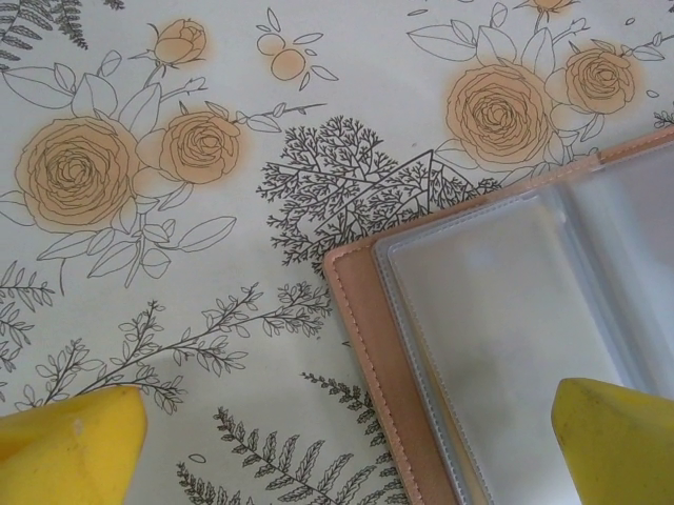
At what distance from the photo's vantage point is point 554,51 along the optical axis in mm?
152

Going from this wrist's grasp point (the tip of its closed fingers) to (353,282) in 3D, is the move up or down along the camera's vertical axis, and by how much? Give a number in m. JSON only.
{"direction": "up", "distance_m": 0.025}

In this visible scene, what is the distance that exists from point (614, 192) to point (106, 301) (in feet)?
0.57

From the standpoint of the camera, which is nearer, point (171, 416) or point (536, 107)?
point (171, 416)

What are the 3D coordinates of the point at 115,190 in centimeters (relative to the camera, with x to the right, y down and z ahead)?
(-7.5, -2.1, 13.6)

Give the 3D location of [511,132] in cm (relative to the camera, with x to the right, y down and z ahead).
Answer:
(6.1, -4.3, 14.6)

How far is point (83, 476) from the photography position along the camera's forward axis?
0.07 metres

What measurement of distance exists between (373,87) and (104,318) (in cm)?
11.9

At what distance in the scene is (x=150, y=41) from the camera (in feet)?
0.47

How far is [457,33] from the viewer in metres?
0.15

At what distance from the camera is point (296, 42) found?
14.7cm

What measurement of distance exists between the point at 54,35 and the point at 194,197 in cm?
7.8

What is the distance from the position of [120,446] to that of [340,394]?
0.07 metres

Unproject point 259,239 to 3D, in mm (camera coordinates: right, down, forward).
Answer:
(-27, -5, 136)

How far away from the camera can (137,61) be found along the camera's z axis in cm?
14.3

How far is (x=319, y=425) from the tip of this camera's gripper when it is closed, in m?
0.04

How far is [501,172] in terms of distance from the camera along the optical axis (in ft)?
0.47

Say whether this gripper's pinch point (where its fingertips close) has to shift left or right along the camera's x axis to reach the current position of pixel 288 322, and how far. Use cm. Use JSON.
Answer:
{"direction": "left", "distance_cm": 1.9}

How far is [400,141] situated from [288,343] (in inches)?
3.11

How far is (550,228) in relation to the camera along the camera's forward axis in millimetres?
140

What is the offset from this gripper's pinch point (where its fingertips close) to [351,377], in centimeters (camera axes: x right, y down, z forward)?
(0.2, 0.5, 3.8)

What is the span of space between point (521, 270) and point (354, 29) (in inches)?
4.12

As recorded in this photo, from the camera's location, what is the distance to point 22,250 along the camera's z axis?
132 millimetres
